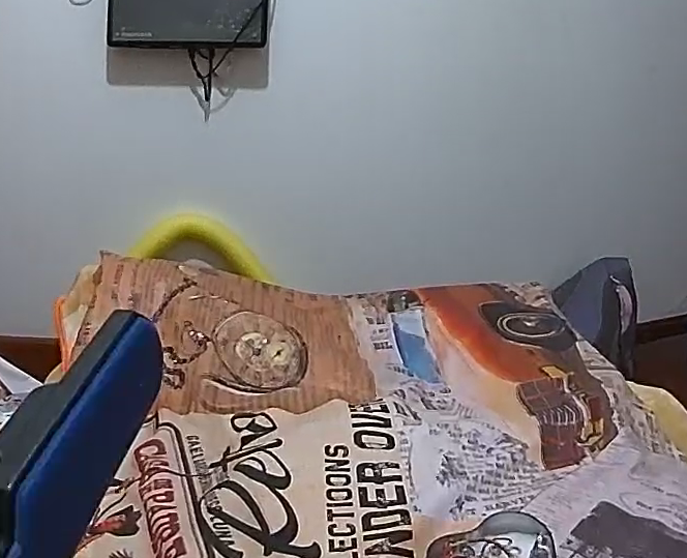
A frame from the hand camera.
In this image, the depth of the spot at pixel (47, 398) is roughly 9 centimeters.
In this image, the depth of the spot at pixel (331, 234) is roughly 172 centimeters.
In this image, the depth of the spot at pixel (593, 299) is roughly 167 centimeters.
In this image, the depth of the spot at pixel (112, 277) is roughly 88 centimeters.
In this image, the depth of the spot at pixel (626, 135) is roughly 177 centimeters.
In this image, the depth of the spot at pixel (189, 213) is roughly 163 centimeters.
